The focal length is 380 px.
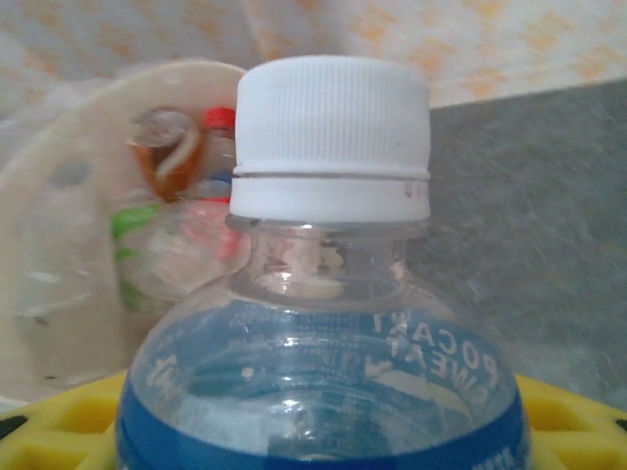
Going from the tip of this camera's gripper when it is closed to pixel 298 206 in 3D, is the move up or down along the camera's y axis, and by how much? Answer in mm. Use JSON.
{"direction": "up", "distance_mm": 40}

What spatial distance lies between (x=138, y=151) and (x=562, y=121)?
0.539 m

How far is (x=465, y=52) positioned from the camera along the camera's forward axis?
0.518 m

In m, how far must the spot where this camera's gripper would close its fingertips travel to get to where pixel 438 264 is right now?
0.414

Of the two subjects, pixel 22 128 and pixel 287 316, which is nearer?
pixel 287 316

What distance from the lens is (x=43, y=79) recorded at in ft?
2.003

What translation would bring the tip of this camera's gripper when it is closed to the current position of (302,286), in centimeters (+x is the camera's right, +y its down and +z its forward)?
(-0.3, -2.4, -1.7)

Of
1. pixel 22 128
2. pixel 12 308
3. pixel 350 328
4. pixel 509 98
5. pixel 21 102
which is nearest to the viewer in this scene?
pixel 350 328

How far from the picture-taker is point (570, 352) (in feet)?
1.286

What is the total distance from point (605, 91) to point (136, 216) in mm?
621

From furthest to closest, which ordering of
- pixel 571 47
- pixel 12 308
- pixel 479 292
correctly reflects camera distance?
pixel 571 47 → pixel 479 292 → pixel 12 308

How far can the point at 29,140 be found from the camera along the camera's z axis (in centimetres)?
31.2

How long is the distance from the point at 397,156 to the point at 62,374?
307 mm

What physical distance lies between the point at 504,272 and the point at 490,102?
27.9 cm

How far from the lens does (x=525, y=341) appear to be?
0.409m

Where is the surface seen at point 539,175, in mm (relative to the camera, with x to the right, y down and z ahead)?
(290, -73, 497)

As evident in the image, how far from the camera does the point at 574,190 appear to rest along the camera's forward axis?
474 millimetres

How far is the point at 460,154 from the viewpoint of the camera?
54.8 cm

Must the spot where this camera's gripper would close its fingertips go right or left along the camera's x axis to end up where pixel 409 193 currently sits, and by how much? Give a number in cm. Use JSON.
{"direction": "right", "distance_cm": 1.8}

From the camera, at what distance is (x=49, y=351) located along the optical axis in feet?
0.924

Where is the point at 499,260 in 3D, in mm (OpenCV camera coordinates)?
(219, 35, 459)

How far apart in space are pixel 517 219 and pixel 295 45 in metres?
0.376

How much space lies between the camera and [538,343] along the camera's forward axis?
40.5cm

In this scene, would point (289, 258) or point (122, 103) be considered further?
point (122, 103)

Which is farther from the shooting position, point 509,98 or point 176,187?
point 509,98

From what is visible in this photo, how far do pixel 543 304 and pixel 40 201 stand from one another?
0.509m

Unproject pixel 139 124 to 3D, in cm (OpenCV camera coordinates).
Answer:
(-15.8, -9.5, 33.7)
